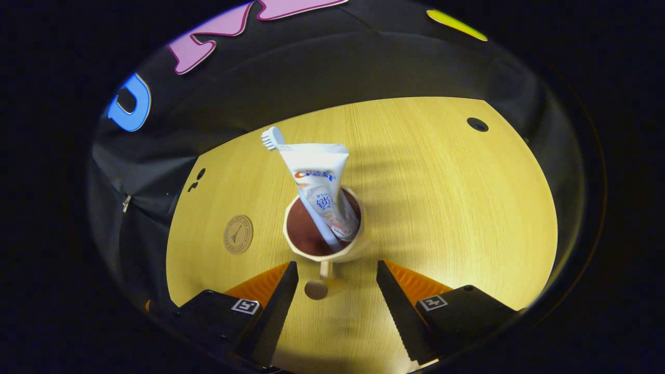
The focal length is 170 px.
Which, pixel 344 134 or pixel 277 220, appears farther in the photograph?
pixel 344 134

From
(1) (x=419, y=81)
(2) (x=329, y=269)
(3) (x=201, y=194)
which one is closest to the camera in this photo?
(2) (x=329, y=269)

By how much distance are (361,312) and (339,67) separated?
47.3 cm

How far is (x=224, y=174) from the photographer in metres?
0.403

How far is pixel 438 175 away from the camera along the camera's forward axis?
0.718 ft

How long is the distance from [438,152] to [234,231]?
41.7 cm

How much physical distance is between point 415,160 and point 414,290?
0.729 ft

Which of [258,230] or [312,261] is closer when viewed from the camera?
[312,261]

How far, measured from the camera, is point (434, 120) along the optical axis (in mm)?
272

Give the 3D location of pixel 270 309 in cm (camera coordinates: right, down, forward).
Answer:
(-3.5, 7.4, 6.6)

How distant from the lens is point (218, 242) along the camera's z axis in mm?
289

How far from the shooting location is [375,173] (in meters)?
0.256

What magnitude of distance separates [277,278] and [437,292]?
0.113 meters

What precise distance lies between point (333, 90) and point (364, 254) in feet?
1.241

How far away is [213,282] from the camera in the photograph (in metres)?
0.243

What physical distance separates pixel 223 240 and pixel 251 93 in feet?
1.246

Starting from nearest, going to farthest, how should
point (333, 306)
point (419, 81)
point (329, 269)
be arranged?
point (329, 269)
point (333, 306)
point (419, 81)

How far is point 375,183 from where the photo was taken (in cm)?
24.8

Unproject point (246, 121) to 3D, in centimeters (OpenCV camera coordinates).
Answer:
(-24.7, -22.8, 39.7)

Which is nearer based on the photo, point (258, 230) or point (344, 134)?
point (258, 230)

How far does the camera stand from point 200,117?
1.029 ft

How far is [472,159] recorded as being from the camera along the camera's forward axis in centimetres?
20.7

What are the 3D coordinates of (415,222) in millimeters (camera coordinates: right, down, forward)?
(110, 46, 199)
